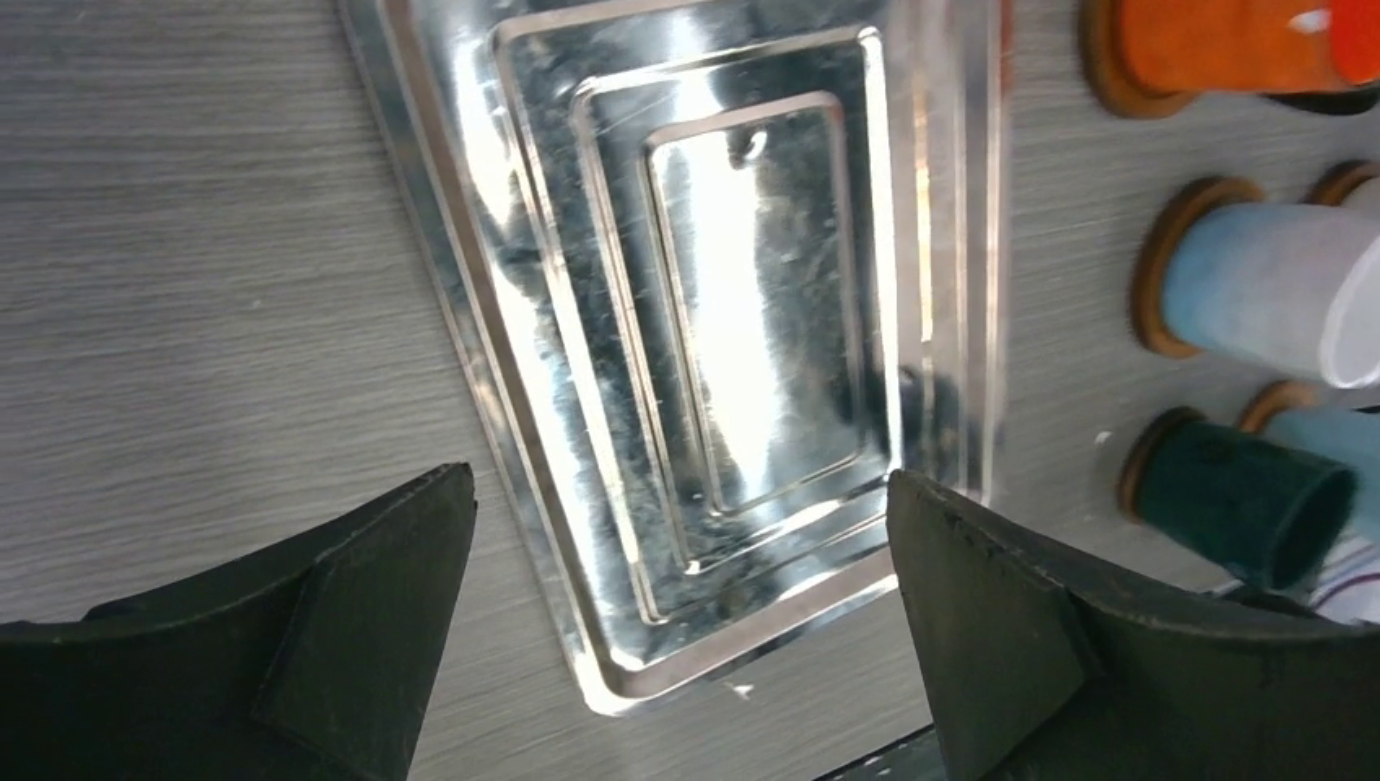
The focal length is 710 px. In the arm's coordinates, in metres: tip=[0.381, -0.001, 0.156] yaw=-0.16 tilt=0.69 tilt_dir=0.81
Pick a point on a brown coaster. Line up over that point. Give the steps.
Brown coaster: at (1219, 191)
Where the gripper would land: (530, 337)
Gap right in the picture ≈ 0.395 m
Gap up in the picture ≈ 0.048 m
Picture right, in the arm's axes = (cos(yaw), sin(yaw)) = (cos(-0.16), sin(-0.16)) = (0.987, -0.159)
Picture up, in the arm's axes = (-sin(yaw), cos(yaw)) = (0.159, 0.987)
Move = gap right × picture right + gap up × picture up = 0.395 × (0.987, -0.159) + 0.048 × (0.159, 0.987) = (0.397, -0.015) m
Target = tip + move = (0.381, -0.001) + (0.397, -0.015) = (0.778, -0.016) m
Length of the move = √(0.397² + (-0.015)²) = 0.397 m
Lined up to begin with (within 0.02 m)? 0.397 ≥ 0.02, so no
